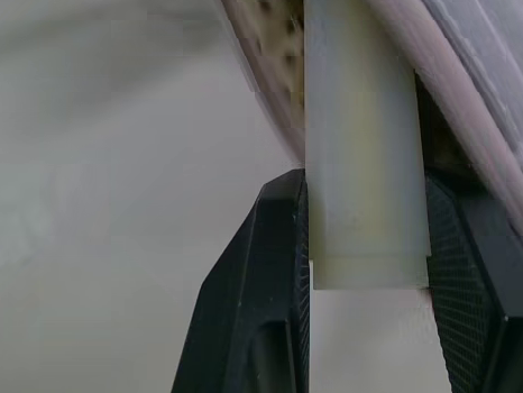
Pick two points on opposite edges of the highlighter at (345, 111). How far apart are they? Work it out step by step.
Actual size ≈ 2.2 cm
Edges: (305, 113), (418, 108)
Apparent size = sqrt((418 - 305)^2 + (113 - 108)^2) = 113 px
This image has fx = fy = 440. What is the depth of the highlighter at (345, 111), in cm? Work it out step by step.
Distance from the camera = focal length * actual size / apparent size = 440 * 2.2 / 113 = 8.6 cm
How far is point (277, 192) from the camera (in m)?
0.078
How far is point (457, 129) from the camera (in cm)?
7.4
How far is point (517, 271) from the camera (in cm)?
6.3
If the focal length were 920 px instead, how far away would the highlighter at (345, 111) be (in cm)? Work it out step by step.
Distance from the camera = focal length * actual size / apparent size = 920 * 2.2 / 113 = 17.9 cm
